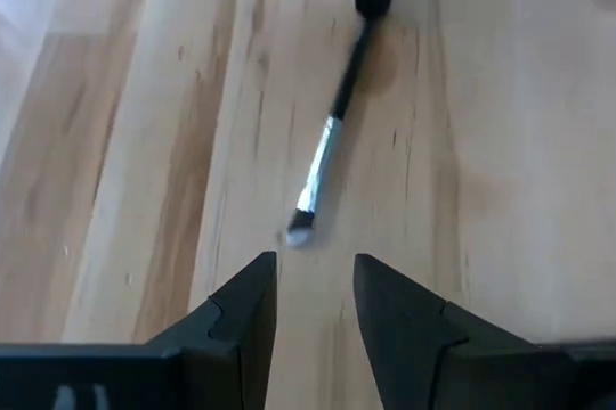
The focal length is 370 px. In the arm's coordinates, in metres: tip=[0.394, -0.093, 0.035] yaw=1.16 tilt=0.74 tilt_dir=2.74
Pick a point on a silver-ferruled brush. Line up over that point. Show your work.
Silver-ferruled brush: pixel (318, 171)
Spot straight below the gripper: (317, 289)
Offset right in the image: about 0.001 m
Offset up in the image: about 0.047 m
Image right, in the arm's axes = (cos(yaw), sin(yaw)) = (cos(1.16), sin(1.16)) = (0.399, 0.917)
Image up, in the arm's axes = (-sin(yaw), cos(yaw)) = (-0.917, 0.399)
Move = offset right * image right + offset up * image up = 0.001 * (0.399, 0.917) + 0.047 * (-0.917, 0.399) = (-0.043, 0.020) m
Target = tip + move = (0.394, -0.093) + (-0.043, 0.020) = (0.351, -0.073) m
Distance to move = sqrt((-0.043)^2 + 0.020^2) = 0.047 m
Lined up before the move (within 0.02 m)? 0.047 >= 0.02, so no
